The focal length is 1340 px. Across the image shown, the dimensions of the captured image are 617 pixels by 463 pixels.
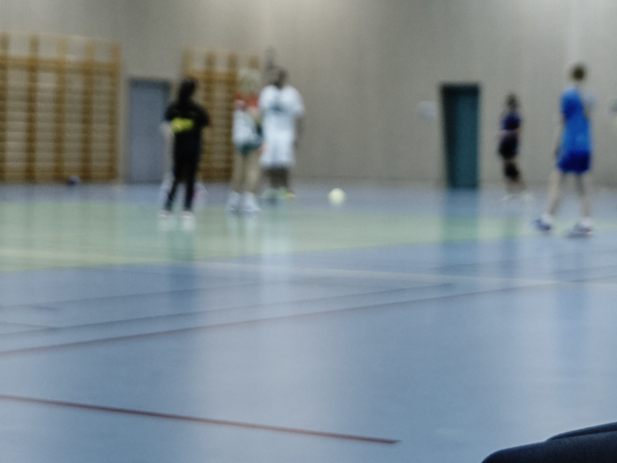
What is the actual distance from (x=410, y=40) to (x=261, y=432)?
26156 mm

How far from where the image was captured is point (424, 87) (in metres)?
29.8

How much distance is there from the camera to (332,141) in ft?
103

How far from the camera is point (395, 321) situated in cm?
692

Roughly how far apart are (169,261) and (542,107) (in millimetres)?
18936

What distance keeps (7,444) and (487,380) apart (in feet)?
6.16

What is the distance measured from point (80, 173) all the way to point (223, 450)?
24534mm

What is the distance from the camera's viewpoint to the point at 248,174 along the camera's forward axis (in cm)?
1802

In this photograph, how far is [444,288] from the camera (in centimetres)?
856

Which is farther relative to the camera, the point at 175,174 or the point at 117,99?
the point at 117,99

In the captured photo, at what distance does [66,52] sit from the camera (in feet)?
90.8

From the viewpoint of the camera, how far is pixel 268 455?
394 centimetres

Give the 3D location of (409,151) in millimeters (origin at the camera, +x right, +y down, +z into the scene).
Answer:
(2254, -1796, 30153)

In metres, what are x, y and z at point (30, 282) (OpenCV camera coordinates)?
(-1.73, 0.31, 8.72)

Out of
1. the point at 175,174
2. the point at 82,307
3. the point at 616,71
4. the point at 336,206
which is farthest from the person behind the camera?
the point at 616,71

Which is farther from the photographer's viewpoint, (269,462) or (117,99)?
(117,99)

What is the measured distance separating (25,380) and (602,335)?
8.97 feet

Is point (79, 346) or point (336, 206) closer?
point (79, 346)

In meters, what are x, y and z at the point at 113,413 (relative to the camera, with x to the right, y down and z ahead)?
(-0.63, 0.59, 4.57)

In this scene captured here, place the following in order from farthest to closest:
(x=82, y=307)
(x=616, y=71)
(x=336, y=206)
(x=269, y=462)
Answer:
(x=616, y=71) → (x=336, y=206) → (x=82, y=307) → (x=269, y=462)

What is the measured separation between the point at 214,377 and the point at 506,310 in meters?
2.56

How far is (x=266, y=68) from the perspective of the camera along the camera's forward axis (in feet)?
101

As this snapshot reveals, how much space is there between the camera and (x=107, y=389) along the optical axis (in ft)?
16.5
